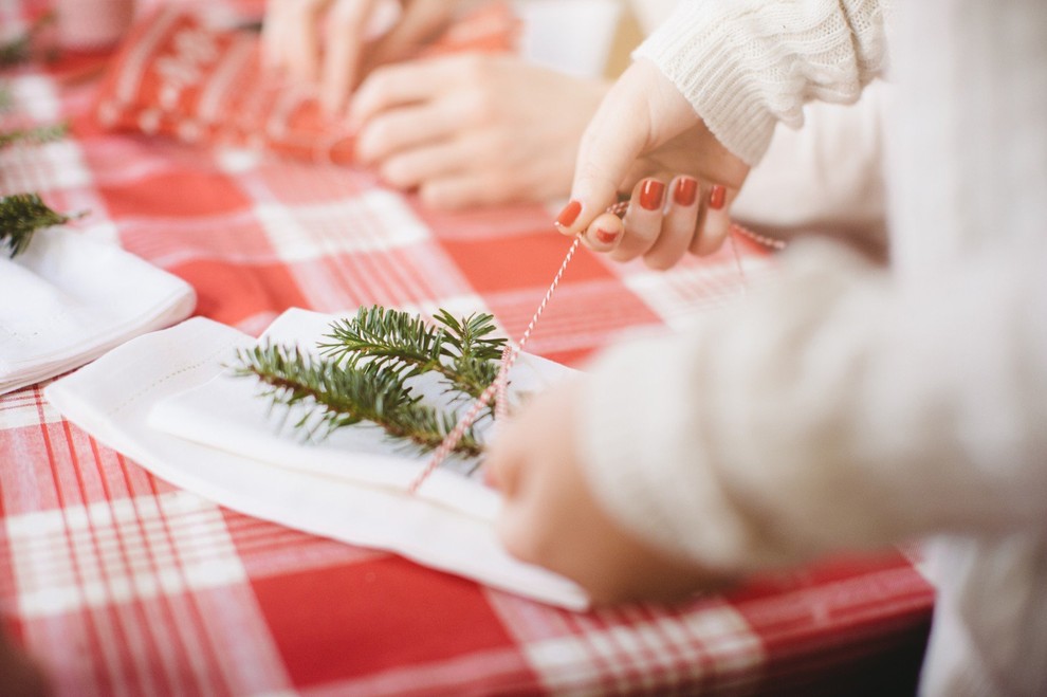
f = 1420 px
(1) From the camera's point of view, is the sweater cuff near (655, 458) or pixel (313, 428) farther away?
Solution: Pixel (313, 428)
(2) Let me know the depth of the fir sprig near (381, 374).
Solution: 0.67 m
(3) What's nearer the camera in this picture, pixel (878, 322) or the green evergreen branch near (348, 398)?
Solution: Pixel (878, 322)
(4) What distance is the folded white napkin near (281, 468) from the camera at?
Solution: 0.65 m
